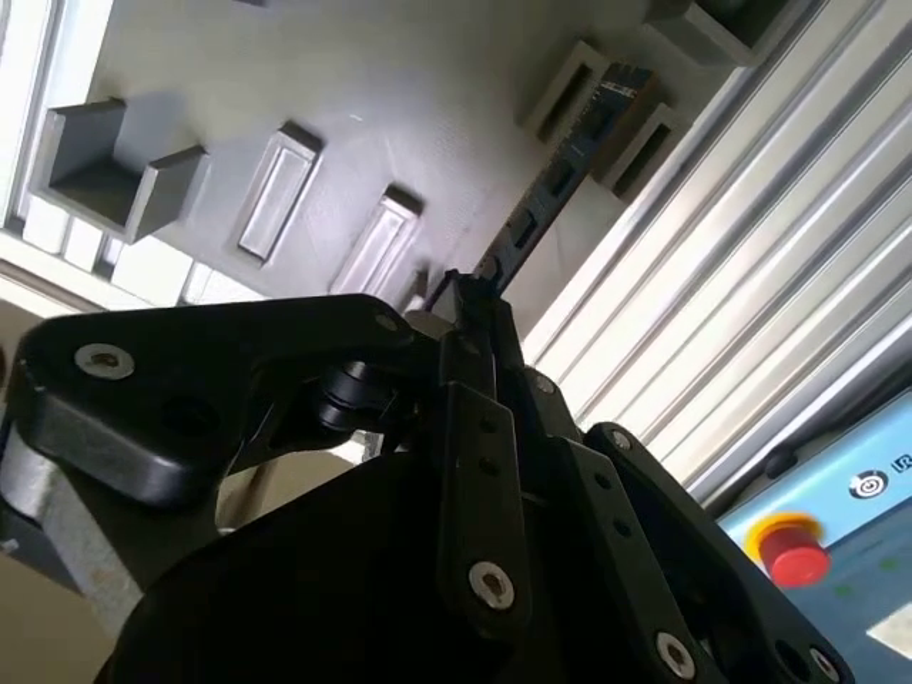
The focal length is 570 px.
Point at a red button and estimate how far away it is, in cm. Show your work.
Location: (795, 562)
Edges: (780, 529), (808, 585)
Apparent size = √((808 − 780)² + (585 − 529)²) = 63 px
Actual size ≈ 3.0 cm
Distance from the camera = focal length × actual size ÷ apparent size = 570 × 3.0 ÷ 63 = 27.1 cm
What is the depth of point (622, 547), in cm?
7.6
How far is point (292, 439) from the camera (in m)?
0.101
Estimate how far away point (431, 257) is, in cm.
24.7
